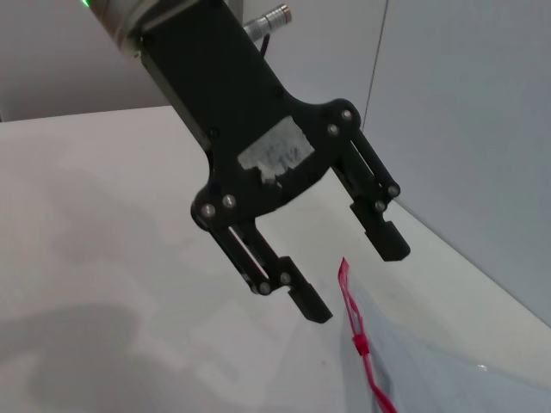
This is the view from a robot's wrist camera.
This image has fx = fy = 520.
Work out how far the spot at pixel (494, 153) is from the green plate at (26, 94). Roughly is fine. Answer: no green plate visible
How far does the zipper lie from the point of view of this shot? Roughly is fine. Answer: about 446mm
